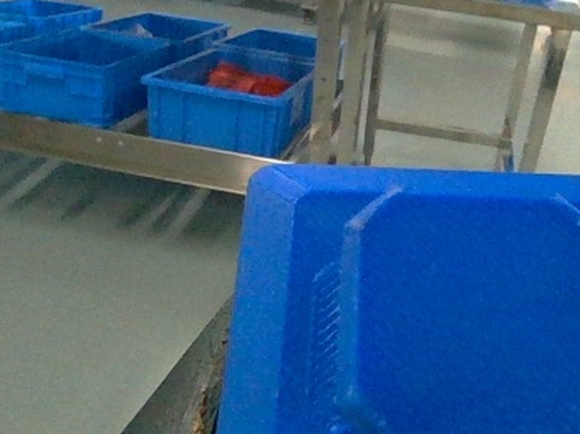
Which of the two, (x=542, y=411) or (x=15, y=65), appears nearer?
(x=542, y=411)

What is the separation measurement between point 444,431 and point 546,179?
0.094 feet

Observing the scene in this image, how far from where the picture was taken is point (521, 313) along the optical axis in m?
0.066

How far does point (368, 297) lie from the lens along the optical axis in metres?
0.065

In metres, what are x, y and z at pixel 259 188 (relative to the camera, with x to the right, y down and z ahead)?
(-0.003, -0.003, 0.074)

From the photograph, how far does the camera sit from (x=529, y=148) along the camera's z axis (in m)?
1.598

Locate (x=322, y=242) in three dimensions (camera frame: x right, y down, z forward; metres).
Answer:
(0.003, 0.003, 0.069)

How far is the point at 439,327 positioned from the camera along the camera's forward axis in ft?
0.215

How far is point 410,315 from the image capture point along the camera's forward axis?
0.215 ft

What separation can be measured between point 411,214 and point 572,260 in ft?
0.057

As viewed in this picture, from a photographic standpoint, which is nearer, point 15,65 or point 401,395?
point 401,395

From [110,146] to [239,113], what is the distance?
349 millimetres

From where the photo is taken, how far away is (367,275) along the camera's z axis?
6.6 cm

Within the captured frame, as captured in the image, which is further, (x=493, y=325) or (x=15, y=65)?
(x=15, y=65)

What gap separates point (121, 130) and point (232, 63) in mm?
458

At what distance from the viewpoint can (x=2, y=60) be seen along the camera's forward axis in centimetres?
175.2

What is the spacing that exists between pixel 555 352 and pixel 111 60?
2197mm

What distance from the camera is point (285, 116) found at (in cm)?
164.6

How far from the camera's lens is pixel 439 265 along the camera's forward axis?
0.220 ft

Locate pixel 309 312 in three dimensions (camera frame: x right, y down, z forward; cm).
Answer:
(0.2, 0.9, 6.8)

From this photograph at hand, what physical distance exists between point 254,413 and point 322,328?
11 mm
